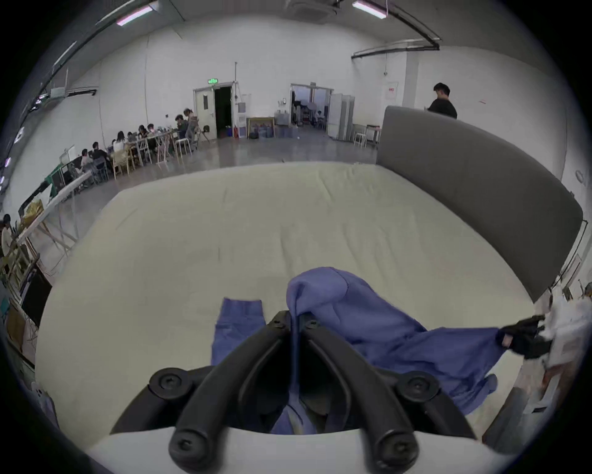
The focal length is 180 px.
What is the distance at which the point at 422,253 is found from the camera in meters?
0.47

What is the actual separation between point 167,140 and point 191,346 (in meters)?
5.51

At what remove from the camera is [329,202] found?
66.5cm

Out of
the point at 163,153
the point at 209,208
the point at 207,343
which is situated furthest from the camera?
the point at 163,153

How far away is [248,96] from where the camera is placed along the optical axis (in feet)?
15.95

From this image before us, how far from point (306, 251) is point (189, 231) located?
37.4cm

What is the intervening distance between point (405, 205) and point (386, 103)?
8685 mm

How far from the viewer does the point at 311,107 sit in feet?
21.17

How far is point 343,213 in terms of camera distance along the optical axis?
1.995 feet

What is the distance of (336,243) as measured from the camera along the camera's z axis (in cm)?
48.0

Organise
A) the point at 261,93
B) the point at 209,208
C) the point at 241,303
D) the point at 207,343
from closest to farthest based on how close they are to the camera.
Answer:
the point at 207,343, the point at 241,303, the point at 209,208, the point at 261,93

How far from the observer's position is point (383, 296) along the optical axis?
0.35 metres

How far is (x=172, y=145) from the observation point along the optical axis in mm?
3657

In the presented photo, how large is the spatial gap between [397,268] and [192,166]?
373.2cm

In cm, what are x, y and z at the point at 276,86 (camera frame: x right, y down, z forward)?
(-73.8, -563.2, 490.6)

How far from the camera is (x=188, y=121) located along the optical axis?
11.246ft

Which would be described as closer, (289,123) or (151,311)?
(151,311)

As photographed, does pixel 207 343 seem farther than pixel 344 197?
No

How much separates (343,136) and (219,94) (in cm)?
499.9

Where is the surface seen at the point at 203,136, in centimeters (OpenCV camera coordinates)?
(-338.4, -367.0, 510.3)

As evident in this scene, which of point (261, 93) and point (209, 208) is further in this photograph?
point (261, 93)

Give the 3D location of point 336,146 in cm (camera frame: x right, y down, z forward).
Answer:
(125.5, -285.2, 490.3)

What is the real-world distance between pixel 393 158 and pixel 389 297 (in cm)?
112.3
